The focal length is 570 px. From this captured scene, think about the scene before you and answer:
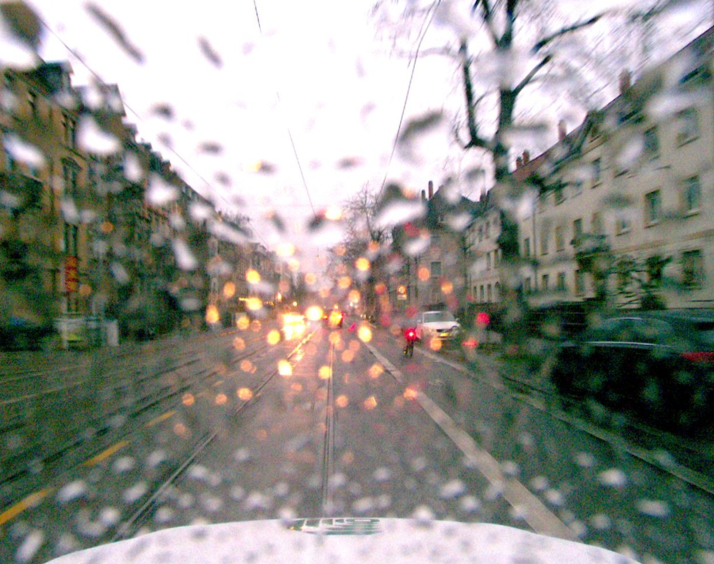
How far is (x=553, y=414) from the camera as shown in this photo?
333 inches

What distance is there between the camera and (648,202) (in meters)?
27.6

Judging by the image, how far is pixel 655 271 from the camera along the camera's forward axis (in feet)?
90.0

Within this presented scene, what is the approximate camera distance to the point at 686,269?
2468cm

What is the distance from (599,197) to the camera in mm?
32296

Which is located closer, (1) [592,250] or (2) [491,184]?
(2) [491,184]

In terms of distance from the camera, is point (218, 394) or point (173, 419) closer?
point (173, 419)

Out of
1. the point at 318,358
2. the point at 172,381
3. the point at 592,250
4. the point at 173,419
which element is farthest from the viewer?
the point at 592,250

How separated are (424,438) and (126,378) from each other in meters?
10.6

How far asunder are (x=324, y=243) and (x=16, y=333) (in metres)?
34.9

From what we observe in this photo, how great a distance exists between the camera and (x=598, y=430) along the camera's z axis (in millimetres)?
7447

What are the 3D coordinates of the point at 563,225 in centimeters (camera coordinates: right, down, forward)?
(1309, -355, 3720)

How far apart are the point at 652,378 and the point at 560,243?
32178 mm

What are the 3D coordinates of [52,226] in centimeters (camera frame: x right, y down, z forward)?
(-1870, -335, 3372)

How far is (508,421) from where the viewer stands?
7.93 metres

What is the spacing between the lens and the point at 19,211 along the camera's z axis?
1194 inches

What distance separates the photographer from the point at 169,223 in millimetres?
58777

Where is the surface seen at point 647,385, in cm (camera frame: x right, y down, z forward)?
(382, 136, 769)

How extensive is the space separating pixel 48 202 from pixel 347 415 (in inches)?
1265

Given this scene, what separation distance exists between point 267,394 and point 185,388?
2.28 m

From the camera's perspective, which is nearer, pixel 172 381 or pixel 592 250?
pixel 172 381

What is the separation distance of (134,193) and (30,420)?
131ft

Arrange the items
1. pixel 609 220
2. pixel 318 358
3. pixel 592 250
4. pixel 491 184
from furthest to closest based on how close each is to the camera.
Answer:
1. pixel 592 250
2. pixel 609 220
3. pixel 318 358
4. pixel 491 184
